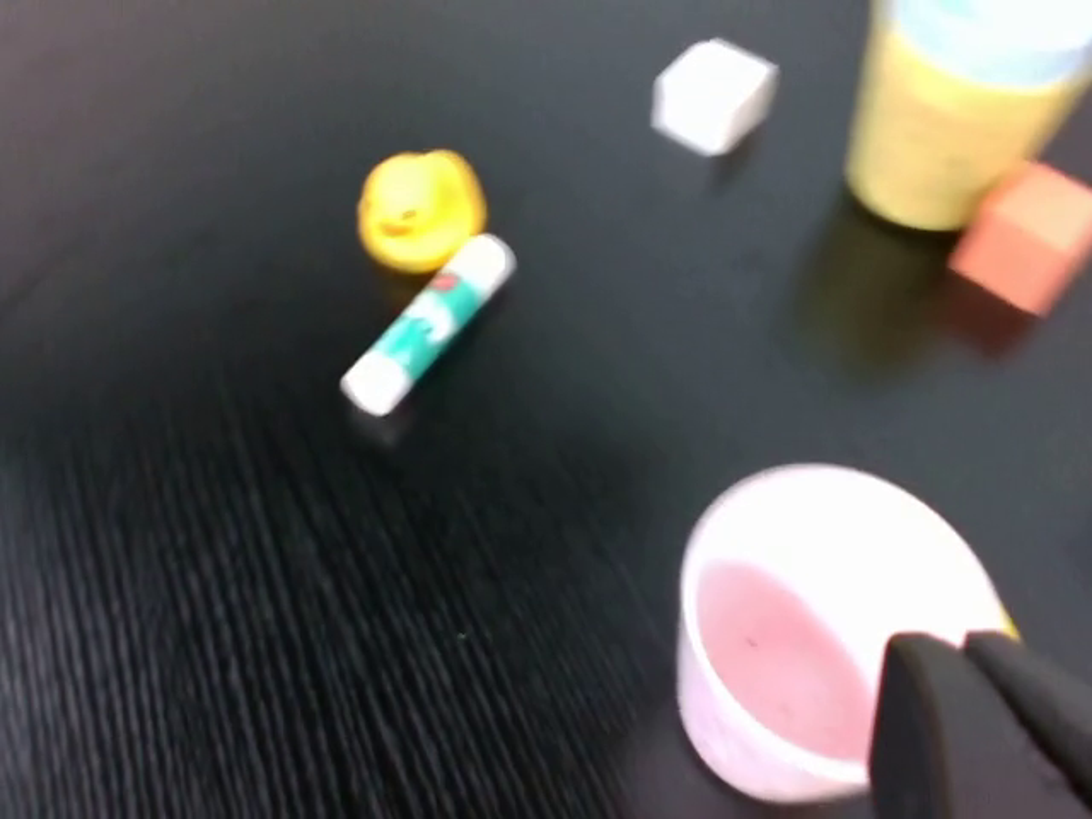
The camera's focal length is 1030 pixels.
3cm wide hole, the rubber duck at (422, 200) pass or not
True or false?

false

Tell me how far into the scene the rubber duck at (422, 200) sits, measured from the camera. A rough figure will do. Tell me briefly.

The rubber duck at (422, 200) is at a depth of 41cm.

